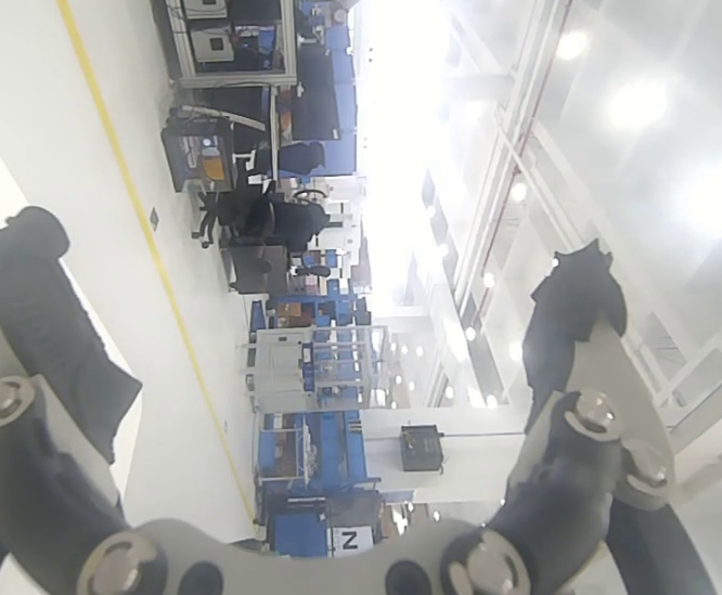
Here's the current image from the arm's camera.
<question>From where the camera stands, is the spot at pixel (712, 42) or the spot at pixel (254, 488) closer?</question>
<answer>the spot at pixel (712, 42)</answer>
<question>What's the distance to the spot at pixel (405, 417) from the camera position in m? Round it.</question>
<answer>approximately 6.7 m</answer>
<question>camera distance: the spot at pixel (321, 105) less than the spot at pixel (462, 194)? Write 1 for yes and 0 for no.</question>
<answer>1</answer>
<question>More than 9 m between the camera and the spot at pixel (372, 339)? Write 1 for yes and 0 for no.</question>
<answer>0</answer>
<question>how far away is the spot at pixel (646, 282) from the camera in this shot
In m, please. Round it.</question>
<answer>approximately 4.9 m</answer>
